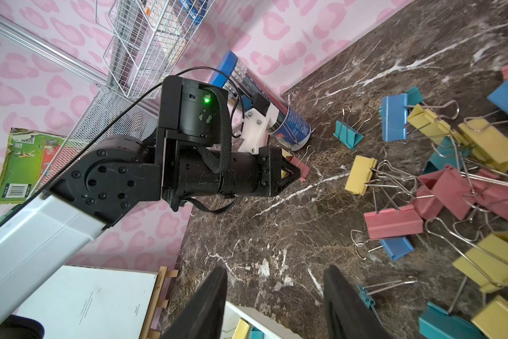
How far must I push the gripper forward so the fingertips line up with the pink binder clip located at <447, 184>?
Answer:
83 mm
Tell me how far into the scene the blue binder clip located at <394, 112> sits, measured from the camera.
Answer:
231 mm
How far left or right should I steer the arm to line up with the blue binder clip located at <394, 112>?
Answer:
right by 146 mm
How far is the yellow binder clip located at <495, 314> from my fingertips?
Answer:
182 mm
To get the tool pointing straight at the pink binder clip located at <447, 184>, which way do I go and by how much?
Answer:
right by 153 mm and up by 1 mm
